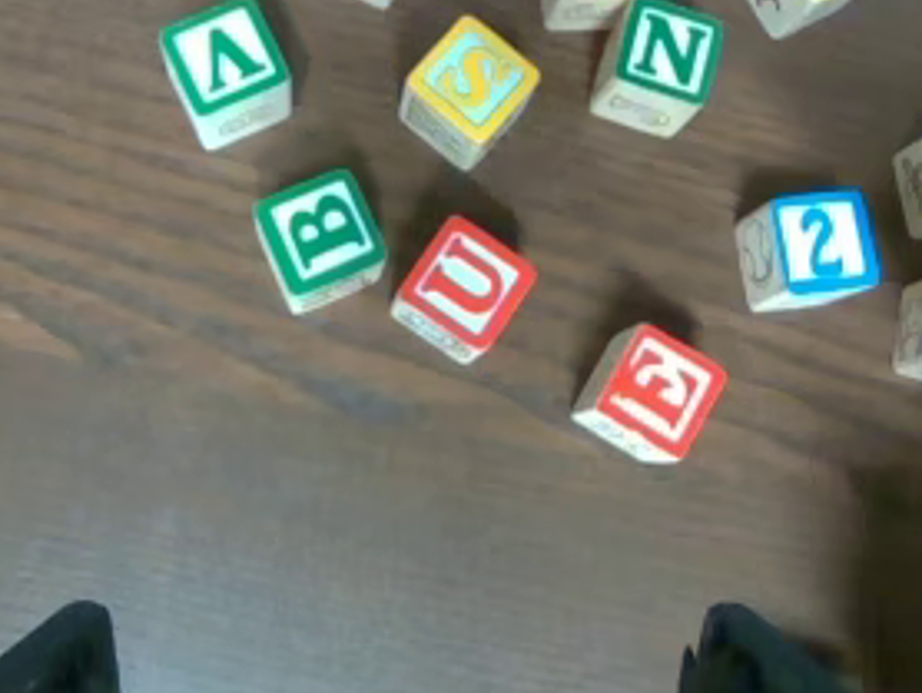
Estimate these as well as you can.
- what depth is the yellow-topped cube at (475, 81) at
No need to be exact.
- 32 centimetres
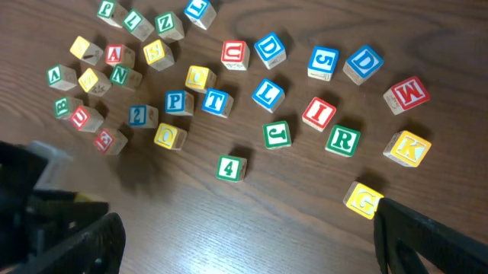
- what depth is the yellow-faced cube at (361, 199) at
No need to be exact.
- 27 centimetres
